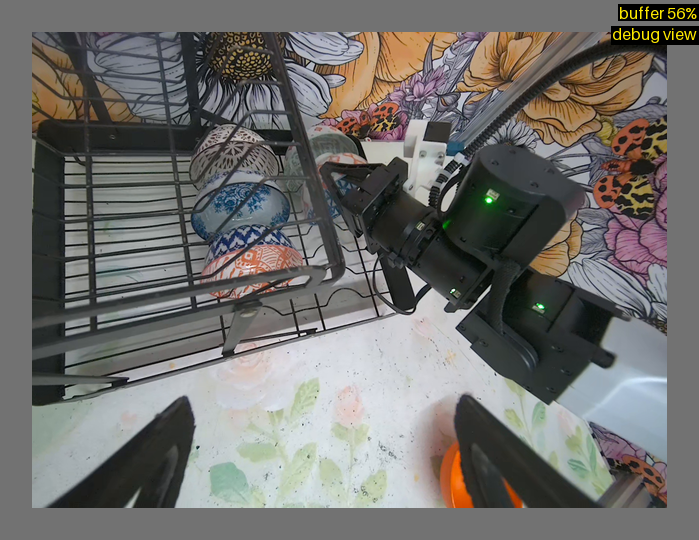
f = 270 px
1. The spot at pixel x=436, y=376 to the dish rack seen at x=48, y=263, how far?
About 511 mm
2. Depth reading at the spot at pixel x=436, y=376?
About 447 mm
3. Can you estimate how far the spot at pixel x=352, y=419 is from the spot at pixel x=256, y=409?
About 130 mm
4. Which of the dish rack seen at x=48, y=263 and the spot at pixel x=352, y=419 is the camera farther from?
The spot at pixel x=352, y=419
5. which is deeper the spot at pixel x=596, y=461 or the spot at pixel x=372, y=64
The spot at pixel x=596, y=461
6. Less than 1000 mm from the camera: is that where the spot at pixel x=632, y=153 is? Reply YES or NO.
YES
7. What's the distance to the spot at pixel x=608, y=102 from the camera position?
About 505 mm
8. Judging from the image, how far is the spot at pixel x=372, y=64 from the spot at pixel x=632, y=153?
About 463 mm
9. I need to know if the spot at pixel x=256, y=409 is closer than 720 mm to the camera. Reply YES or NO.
YES
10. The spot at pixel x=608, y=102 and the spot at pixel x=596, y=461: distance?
About 595 mm
